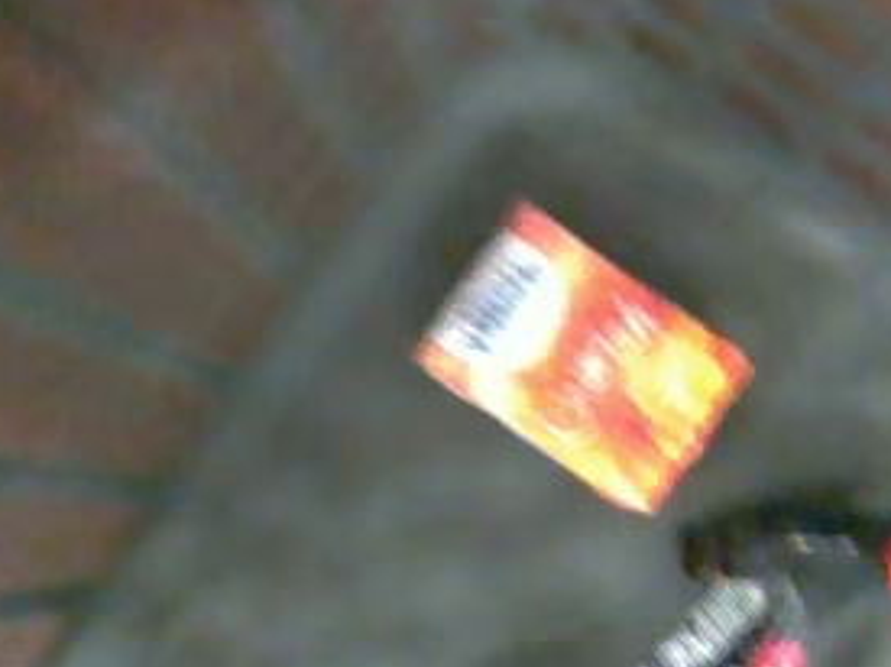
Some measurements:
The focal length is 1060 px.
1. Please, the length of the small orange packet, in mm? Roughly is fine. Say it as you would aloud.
Eighty-four millimetres
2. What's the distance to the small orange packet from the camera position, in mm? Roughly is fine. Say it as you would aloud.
Three hundred two millimetres
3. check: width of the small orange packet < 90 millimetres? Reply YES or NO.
YES
